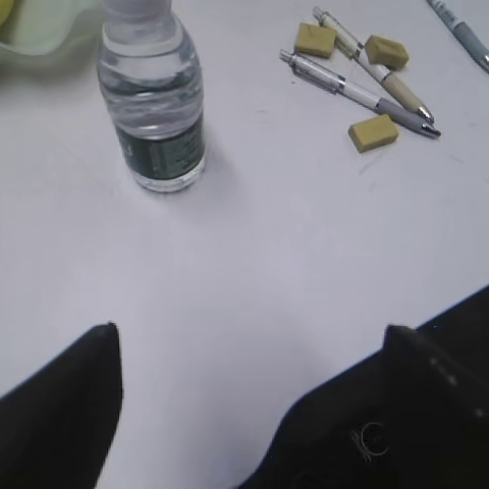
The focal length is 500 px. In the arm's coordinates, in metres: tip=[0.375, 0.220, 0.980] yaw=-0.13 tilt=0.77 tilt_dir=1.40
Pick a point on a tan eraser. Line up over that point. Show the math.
Tan eraser: at (373, 132)
Going straight down, the gripper lands at: (229, 414)
Gap right in the picture: about 0.107 m
Gap up in the picture: about 0.206 m
Picture right, in the arm's axes = (cos(yaw), sin(yaw)) = (cos(-0.13), sin(-0.13)) = (0.992, -0.130)
Picture up, in the arm's axes = (-sin(yaw), cos(yaw)) = (0.130, 0.992)
Move = gap right * picture right + gap up * picture up = 0.107 * (0.992, -0.130) + 0.206 * (0.130, 0.992) = (0.133, 0.190) m
New position = tip + move = (0.375, 0.220) + (0.133, 0.190) = (0.508, 0.410) m
Length of the move = sqrt(0.133^2 + 0.190^2) = 0.232 m
Lined up before the move (within 0.02 m)? 0.232 >= 0.02, so no
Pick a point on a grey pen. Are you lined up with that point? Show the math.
Grey pen: at (305, 68)
Going straight down, the gripper lands at: (229, 414)
Gap right in the picture: about 0.057 m
Gap up in the picture: about 0.270 m
Picture right, in the arm's axes = (cos(yaw), sin(yaw)) = (cos(-0.13), sin(-0.13)) = (0.992, -0.130)
Picture up, in the arm's axes = (-sin(yaw), cos(yaw)) = (0.130, 0.992)
Move = gap right * picture right + gap up * picture up = 0.057 * (0.992, -0.130) + 0.270 * (0.130, 0.992) = (0.092, 0.260) m
New position = tip + move = (0.375, 0.220) + (0.092, 0.260) = (0.467, 0.480) m
Length of the move = sqrt(0.092^2 + 0.260^2) = 0.276 m
Lined up (within 0.02 m)? 0.276 >= 0.02, so no
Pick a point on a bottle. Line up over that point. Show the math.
Bottle: at (149, 63)
Going straight down, the gripper lands at: (229, 414)
Gap right in the picture: about -0.047 m
Gap up in the picture: about 0.161 m
Picture right, in the arm's axes = (cos(yaw), sin(yaw)) = (cos(-0.13), sin(-0.13)) = (0.992, -0.130)
Picture up, in the arm's axes = (-sin(yaw), cos(yaw)) = (0.130, 0.992)
Move = gap right * picture right + gap up * picture up = -0.047 * (0.992, -0.130) + 0.161 * (0.130, 0.992) = (-0.026, 0.166) m
New position = tip + move = (0.375, 0.220) + (-0.026, 0.166) = (0.349, 0.386) m
Length of the move = sqrt((-0.026)^2 + 0.166^2) = 0.168 m
Lined up before the move (within 0.02 m)? 0.168 >= 0.02, so no
